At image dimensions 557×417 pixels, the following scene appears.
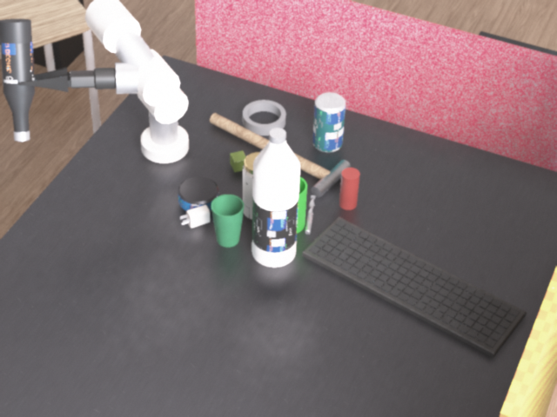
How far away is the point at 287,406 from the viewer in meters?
2.083

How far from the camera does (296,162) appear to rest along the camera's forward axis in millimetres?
2185

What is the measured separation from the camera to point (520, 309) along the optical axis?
224.4 cm

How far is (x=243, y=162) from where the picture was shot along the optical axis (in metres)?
2.516

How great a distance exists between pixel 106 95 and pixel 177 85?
75.05 inches

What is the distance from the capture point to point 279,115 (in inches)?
104.66

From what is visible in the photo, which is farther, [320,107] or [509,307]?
[320,107]

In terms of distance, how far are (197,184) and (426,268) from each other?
0.511 meters

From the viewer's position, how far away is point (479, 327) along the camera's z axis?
2204 millimetres

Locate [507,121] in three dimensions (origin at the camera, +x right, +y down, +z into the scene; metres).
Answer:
(0.542, -0.207, 2.766)

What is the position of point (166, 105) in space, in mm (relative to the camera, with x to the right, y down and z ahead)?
(-233, -215, 2440)

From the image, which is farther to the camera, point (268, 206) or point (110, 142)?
point (110, 142)

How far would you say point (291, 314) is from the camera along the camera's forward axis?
2.240 m

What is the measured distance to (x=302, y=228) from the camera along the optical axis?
2.403 m

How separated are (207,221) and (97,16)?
46.8 cm

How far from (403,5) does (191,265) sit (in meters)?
2.538

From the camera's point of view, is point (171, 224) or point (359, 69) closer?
point (171, 224)
